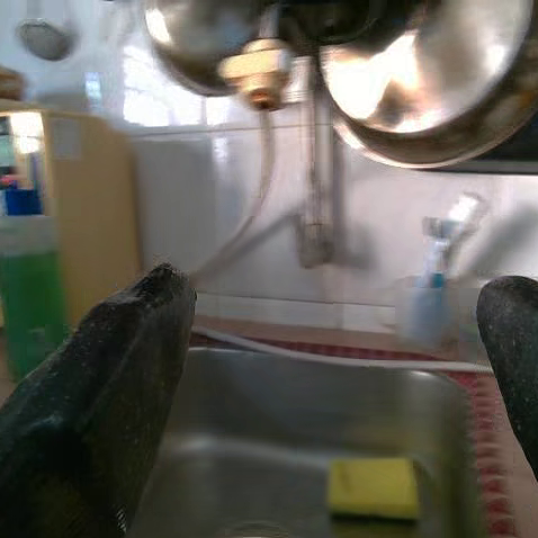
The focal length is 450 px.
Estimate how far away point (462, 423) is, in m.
0.422
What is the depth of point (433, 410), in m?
0.488
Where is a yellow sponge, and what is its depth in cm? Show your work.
Location: (378, 489)
Endpoints: (329, 489), (417, 489)
Span in pixels = 417 - 329 = 88 px
Actual span ≈ 9.4 cm
Distance = focal length * actual span / span in pixels = 450 * 9.4 / 88 = 48.1 cm
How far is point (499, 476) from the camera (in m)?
0.309
